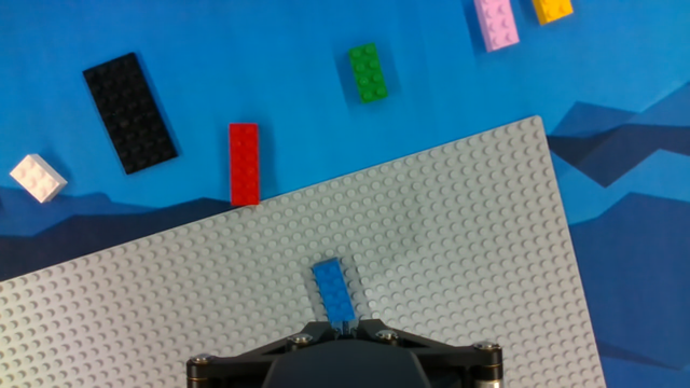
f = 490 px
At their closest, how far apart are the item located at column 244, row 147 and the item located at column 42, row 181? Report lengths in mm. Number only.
97
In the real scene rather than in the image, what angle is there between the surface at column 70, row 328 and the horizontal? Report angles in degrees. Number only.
2
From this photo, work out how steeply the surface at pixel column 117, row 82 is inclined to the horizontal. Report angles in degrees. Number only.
1
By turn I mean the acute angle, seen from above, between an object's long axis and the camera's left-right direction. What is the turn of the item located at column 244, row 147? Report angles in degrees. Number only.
90
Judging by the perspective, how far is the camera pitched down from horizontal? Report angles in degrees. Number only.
82
